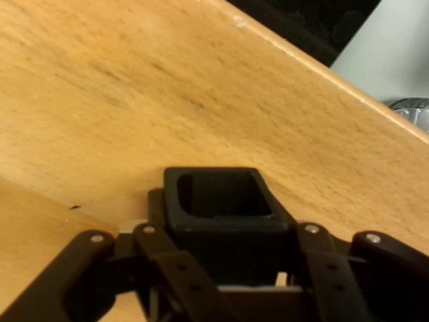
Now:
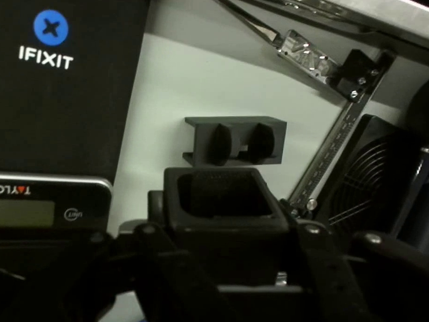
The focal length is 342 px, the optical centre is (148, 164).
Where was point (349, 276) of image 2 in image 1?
on the gripper
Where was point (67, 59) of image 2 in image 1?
out of view
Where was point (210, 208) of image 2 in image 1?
moved
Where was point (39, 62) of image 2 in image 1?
out of view
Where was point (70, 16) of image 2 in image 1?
out of view
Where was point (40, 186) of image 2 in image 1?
out of view
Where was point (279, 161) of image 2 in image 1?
out of view
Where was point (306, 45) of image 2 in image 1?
out of view
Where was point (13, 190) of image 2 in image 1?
out of view
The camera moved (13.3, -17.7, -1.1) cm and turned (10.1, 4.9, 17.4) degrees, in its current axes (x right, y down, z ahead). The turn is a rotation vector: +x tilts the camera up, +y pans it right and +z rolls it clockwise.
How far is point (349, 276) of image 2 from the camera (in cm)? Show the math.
Match in image 1: it moves with the camera, so can't triangulate
Estimated depth ~ 9.3 cm
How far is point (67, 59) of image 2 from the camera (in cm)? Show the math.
Match in image 1: out of view, so can't triangulate
Estimated depth ~ 22.4 cm
